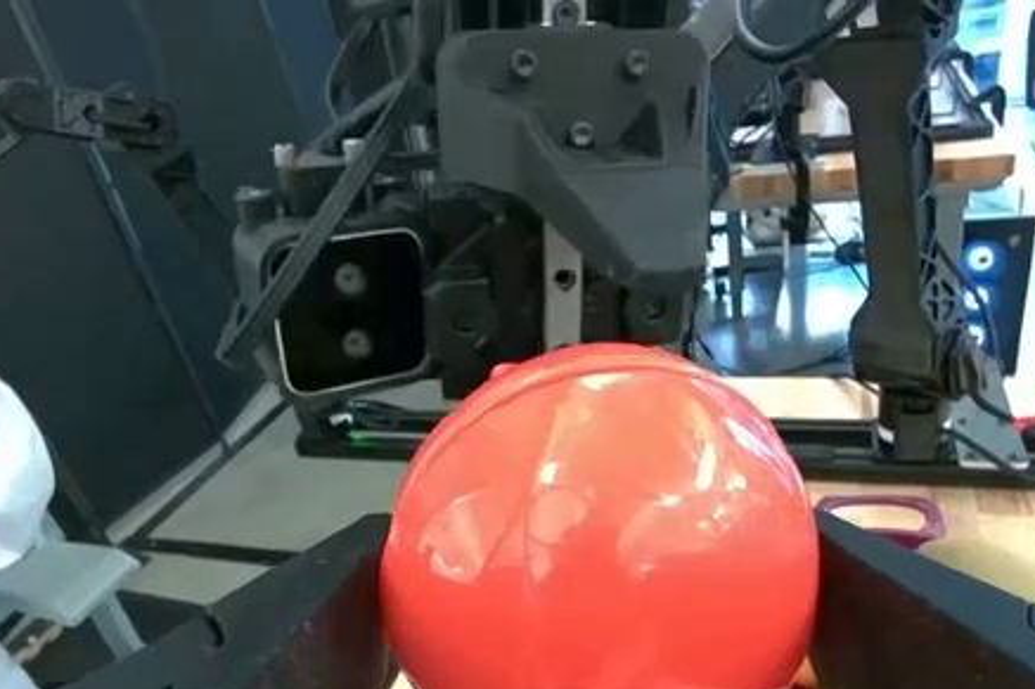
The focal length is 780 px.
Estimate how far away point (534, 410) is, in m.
0.09
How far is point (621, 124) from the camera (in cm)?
16.8
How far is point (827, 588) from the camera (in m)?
0.09
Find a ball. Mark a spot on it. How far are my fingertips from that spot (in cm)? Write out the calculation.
Where the fingertips would meet: at (610, 553), depth ~ 10.9 cm
Ball: at (600, 562), depth ~ 8.2 cm
Forward = object depth - fingertip depth = 8.2 - 10.9 = -2.7 cm
Right of the fingertips ~ -0.4 cm
Down from the fingertips ~ -0.4 cm
Straight-line distance = sqrt(forward**2 + right**2 + down**2) = sqrt((-2.7)**2 + (-0.4)**2 + (-0.4)**2) = 2.8 cm
